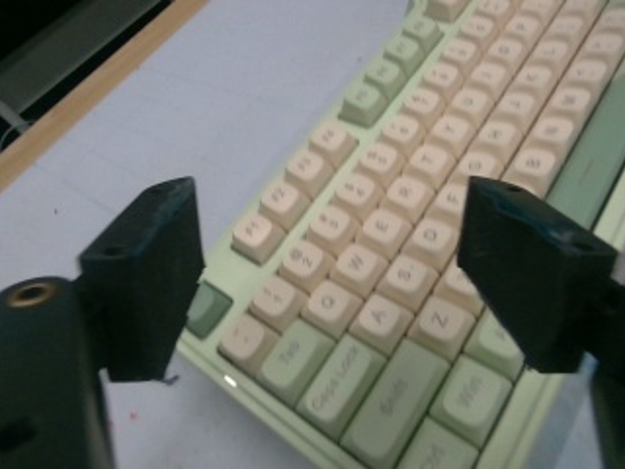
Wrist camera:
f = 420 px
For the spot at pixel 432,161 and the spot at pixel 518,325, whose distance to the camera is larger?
spot at pixel 432,161
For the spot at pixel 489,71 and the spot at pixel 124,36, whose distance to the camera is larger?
spot at pixel 124,36
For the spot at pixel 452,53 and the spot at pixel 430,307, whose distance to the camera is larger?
spot at pixel 452,53
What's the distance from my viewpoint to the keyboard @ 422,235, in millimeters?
163
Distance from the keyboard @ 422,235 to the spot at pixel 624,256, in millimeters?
81
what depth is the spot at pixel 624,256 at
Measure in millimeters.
166
